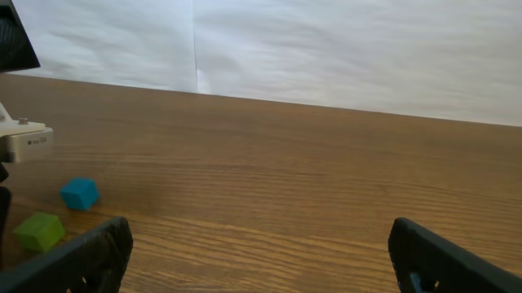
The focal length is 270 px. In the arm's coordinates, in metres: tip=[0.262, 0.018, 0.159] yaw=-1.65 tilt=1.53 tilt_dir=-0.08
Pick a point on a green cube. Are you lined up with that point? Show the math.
Green cube: pixel (41, 231)
Where the gripper would land, going straight down: below the image
Offset right in the image ~ -0.209 m
Offset up in the image ~ 0.108 m
Image right, in the arm's axes = (cos(yaw), sin(yaw)) = (cos(-1.65), sin(-1.65)) = (-0.079, -0.997)
Image up, in the arm's axes = (-sin(yaw), cos(yaw)) = (0.997, -0.079)
Move = offset right * image right + offset up * image up = -0.209 * (-0.079, -0.997) + 0.108 * (0.997, -0.079) = (0.124, 0.200) m
Goal = tip + move = (0.262, 0.018) + (0.124, 0.200) = (0.386, 0.218) m
Length of the move = sqrt(0.124**2 + 0.200**2) = 0.235 m
Lined up (within 0.02 m)? 0.235 >= 0.02, so no
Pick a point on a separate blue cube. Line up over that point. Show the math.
Separate blue cube: pixel (78, 192)
Where the gripper would land, going straight down: below the image
Offset right in the image ~ -0.211 m
Offset up in the image ~ 0.169 m
Image right, in the arm's axes = (cos(yaw), sin(yaw)) = (cos(-1.65), sin(-1.65)) = (-0.079, -0.997)
Image up, in the arm's axes = (-sin(yaw), cos(yaw)) = (0.997, -0.079)
Move = offset right * image right + offset up * image up = -0.211 * (-0.079, -0.997) + 0.169 * (0.997, -0.079) = (0.185, 0.197) m
Goal = tip + move = (0.262, 0.018) + (0.185, 0.197) = (0.447, 0.215) m
Length of the move = sqrt(0.185**2 + 0.197**2) = 0.270 m
Already lined up (within 0.02 m)? 0.270 >= 0.02, so no
